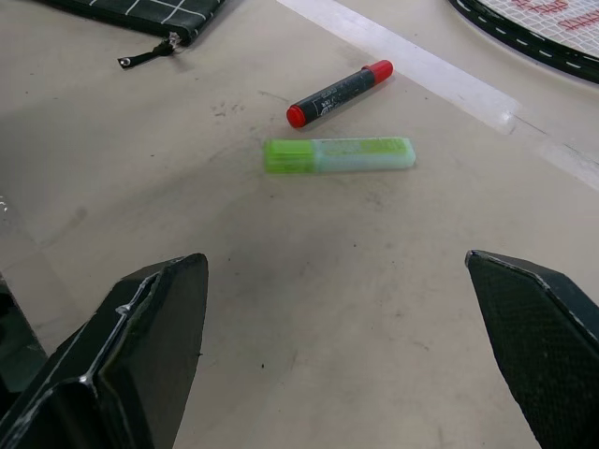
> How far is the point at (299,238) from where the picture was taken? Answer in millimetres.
roughly 207 mm
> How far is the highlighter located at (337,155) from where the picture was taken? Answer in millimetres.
roughly 237 mm
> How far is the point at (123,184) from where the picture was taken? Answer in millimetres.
roughly 223 mm
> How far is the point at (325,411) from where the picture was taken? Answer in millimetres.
roughly 160 mm
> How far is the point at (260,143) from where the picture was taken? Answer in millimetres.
roughly 246 mm
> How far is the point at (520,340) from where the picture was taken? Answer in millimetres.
roughly 77 mm
